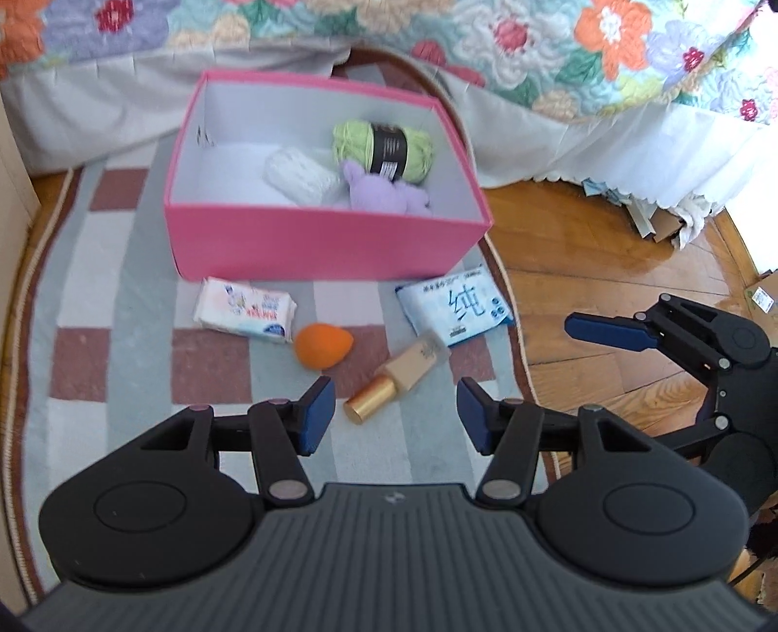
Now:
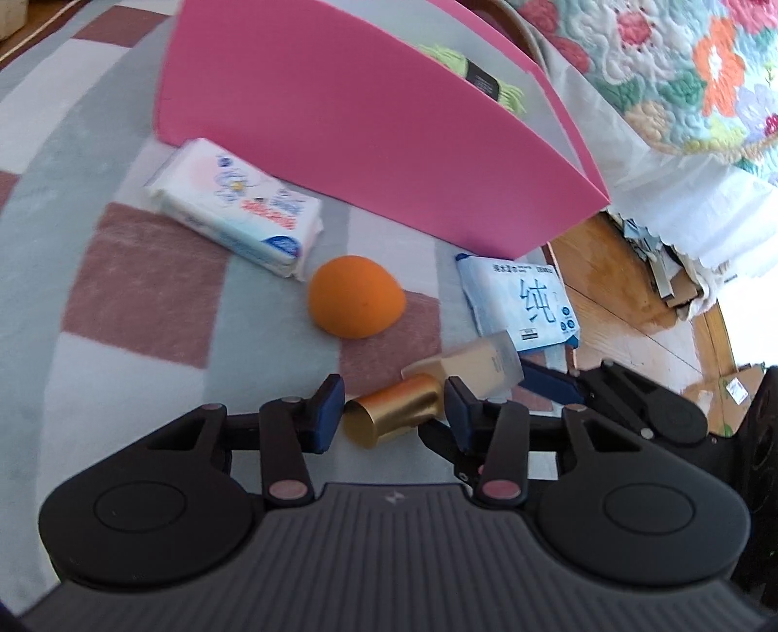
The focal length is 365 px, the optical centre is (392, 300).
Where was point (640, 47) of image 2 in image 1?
[523, 49]
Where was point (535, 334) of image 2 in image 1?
[463, 329]
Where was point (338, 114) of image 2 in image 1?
[279, 246]
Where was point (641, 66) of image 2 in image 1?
[529, 65]
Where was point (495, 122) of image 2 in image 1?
[370, 220]
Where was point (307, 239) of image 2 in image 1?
[286, 320]
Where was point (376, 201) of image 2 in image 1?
[327, 275]
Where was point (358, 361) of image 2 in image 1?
[334, 378]
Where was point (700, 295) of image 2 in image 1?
[685, 225]
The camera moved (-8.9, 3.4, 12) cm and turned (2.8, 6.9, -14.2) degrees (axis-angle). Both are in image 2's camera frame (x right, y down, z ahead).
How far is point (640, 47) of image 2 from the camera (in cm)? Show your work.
Match in image 1: (523, 49)
Lens distortion: too large to triangulate
Depth ≈ 24.8 cm
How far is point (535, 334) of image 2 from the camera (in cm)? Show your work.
Match in image 1: (463, 329)
Lens distortion: too large to triangulate
Depth ≈ 25.4 cm
